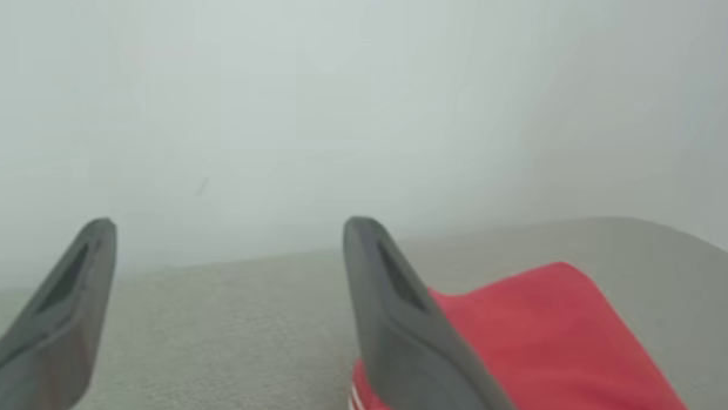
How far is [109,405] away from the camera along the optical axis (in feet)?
0.85

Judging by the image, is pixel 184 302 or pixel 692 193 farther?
pixel 692 193

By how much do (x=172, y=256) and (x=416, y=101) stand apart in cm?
30.3

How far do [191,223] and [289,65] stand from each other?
0.590 feet

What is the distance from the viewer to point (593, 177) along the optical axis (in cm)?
83.7

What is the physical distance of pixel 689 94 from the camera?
0.87 m

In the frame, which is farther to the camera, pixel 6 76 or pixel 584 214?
pixel 584 214

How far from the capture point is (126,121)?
1.535 feet

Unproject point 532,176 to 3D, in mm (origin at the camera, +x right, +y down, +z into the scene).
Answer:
(203, -34, 773)

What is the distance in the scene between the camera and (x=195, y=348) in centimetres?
31.7

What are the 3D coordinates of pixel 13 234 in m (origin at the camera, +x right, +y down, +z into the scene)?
(-0.307, 0.025, 0.448)

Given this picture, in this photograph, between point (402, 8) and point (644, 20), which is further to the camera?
point (644, 20)

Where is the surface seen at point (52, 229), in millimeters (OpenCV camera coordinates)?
(-279, 22, 466)

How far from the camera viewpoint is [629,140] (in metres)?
0.84

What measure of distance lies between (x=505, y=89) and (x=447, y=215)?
156 millimetres

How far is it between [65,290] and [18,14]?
41.1cm

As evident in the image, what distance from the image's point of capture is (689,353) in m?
0.46

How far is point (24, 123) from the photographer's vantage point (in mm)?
420

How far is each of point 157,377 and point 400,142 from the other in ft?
1.37

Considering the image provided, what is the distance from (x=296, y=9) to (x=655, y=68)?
509 mm

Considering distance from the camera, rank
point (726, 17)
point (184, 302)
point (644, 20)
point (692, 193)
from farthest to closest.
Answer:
1. point (692, 193)
2. point (726, 17)
3. point (644, 20)
4. point (184, 302)

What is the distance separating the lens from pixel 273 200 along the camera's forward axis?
58.3 centimetres

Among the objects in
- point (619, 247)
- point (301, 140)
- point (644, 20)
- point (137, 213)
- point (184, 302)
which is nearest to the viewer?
point (184, 302)
